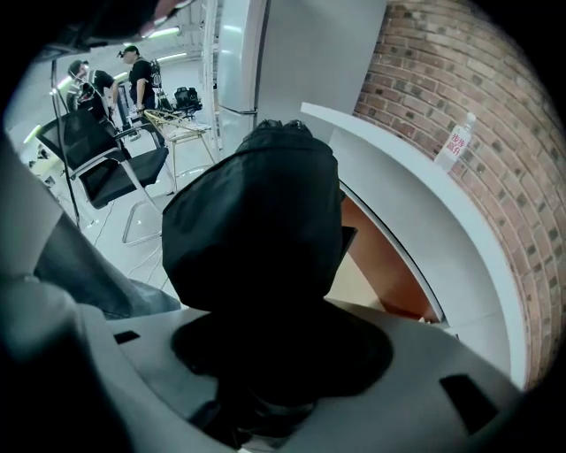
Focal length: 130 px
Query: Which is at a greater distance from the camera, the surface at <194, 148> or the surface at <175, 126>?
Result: The surface at <194, 148>
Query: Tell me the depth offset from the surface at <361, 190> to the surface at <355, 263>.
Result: 10.9 cm
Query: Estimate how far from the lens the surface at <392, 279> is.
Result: 18.1 cm
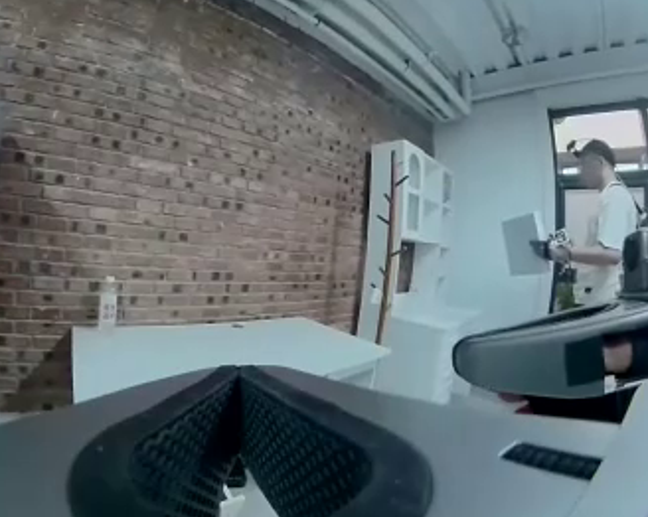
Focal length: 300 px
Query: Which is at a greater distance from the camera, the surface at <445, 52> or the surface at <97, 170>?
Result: The surface at <445, 52>
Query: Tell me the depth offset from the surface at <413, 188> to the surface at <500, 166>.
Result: 61.0 cm
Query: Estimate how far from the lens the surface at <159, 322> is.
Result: 112.7 cm
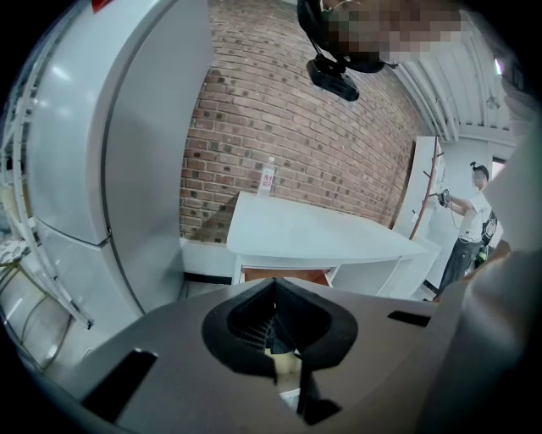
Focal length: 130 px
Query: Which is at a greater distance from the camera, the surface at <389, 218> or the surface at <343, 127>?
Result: The surface at <389, 218>
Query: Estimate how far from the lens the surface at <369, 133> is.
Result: 78.5 cm
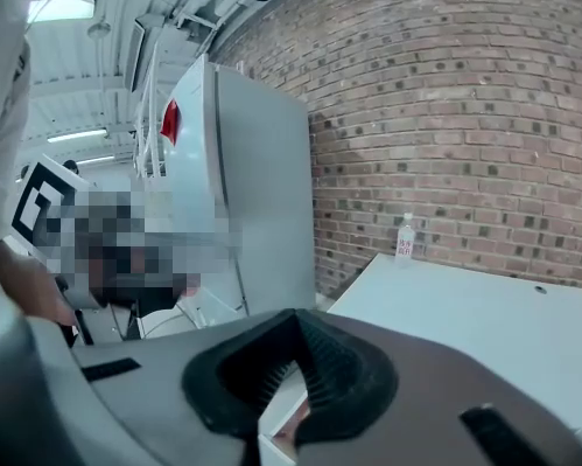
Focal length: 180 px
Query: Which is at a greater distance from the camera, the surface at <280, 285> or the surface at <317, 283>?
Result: The surface at <317, 283>
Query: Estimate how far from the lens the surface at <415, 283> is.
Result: 53.3 cm
